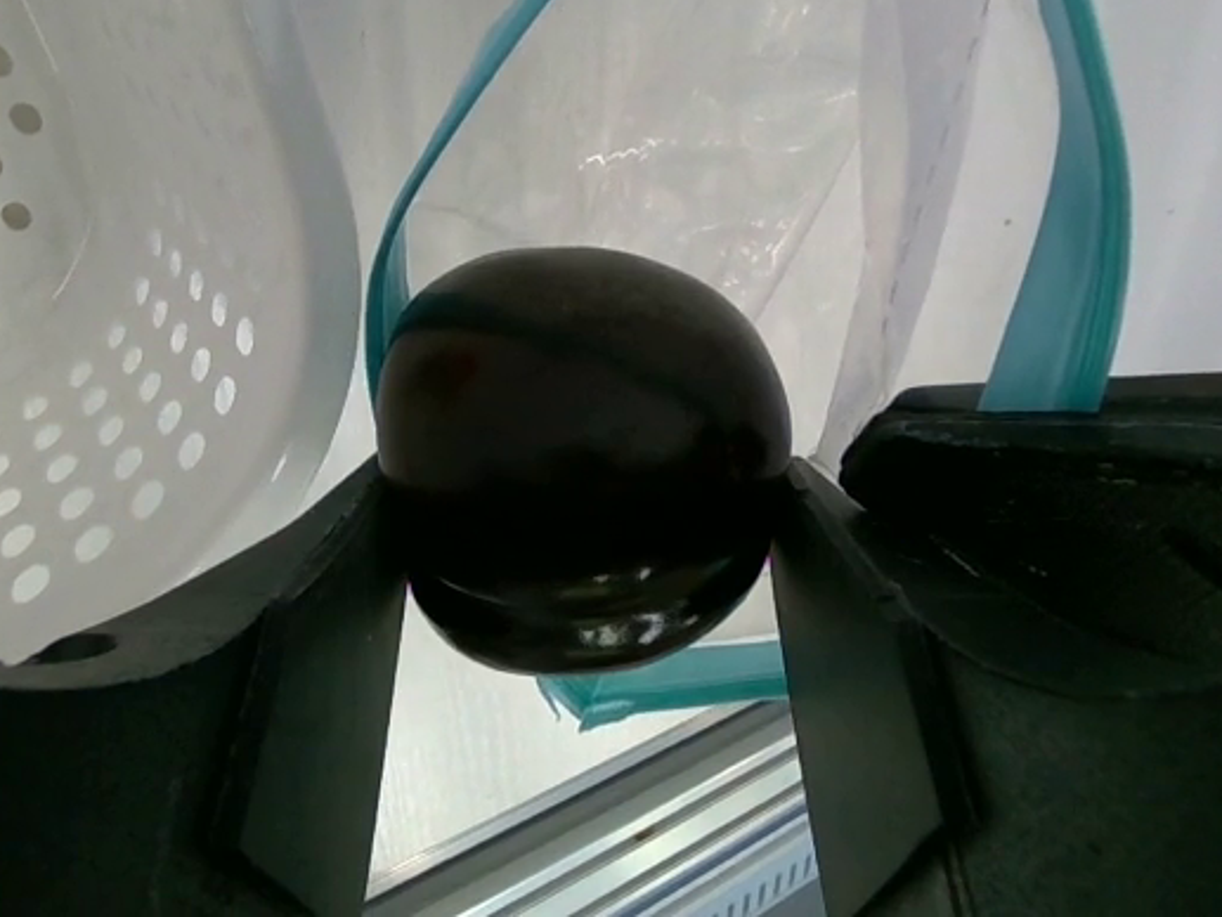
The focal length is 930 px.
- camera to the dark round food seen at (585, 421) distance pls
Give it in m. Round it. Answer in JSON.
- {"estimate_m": 0.12}
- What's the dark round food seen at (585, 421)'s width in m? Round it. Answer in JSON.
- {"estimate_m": 0.06}
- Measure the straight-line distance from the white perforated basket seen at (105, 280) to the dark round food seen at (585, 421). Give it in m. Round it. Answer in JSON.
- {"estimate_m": 0.15}
